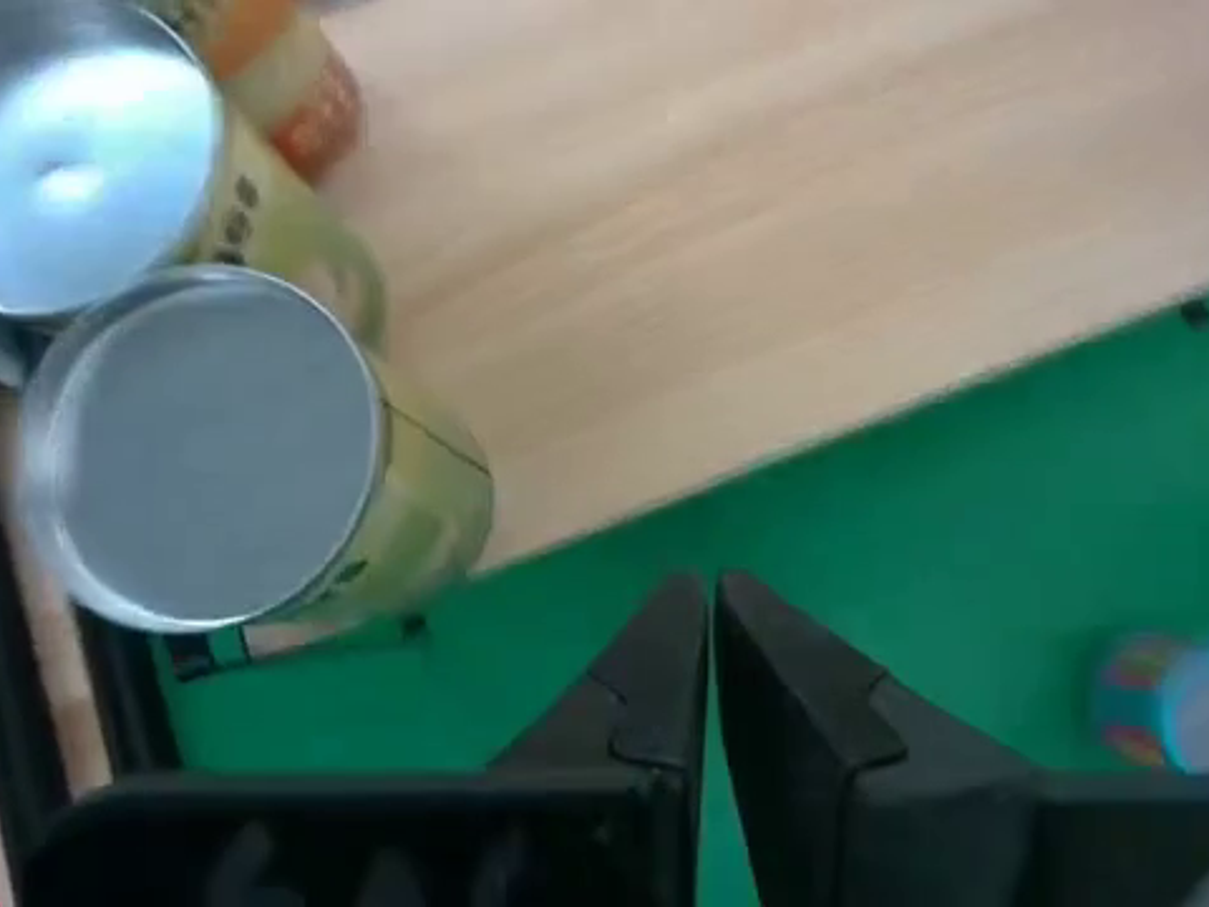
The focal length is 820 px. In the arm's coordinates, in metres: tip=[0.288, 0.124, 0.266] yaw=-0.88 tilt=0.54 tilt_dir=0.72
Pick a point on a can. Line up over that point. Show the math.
Can: at (255, 482)
Where the gripper would land: (680, 612)
Error right in the picture ~ -0.079 m
Error up in the picture ~ 0.022 m
Picture right, in the arm's axes = (cos(yaw), sin(yaw)) = (cos(-0.88), sin(-0.88)) = (0.637, -0.771)
Picture up, in the arm's axes = (-sin(yaw), cos(yaw)) = (0.771, 0.637)
Move = error right * picture right + error up * picture up = -0.079 * (0.637, -0.771) + 0.022 * (0.771, 0.637) = (-0.033, 0.075) m
Target = tip + move = (0.288, 0.124) + (-0.033, 0.075) = (0.255, 0.199) m
Distance to move = sqrt((-0.033)**2 + 0.075**2) = 0.082 m
Lined up to begin with (within 0.02 m)? 0.082 >= 0.02, so no
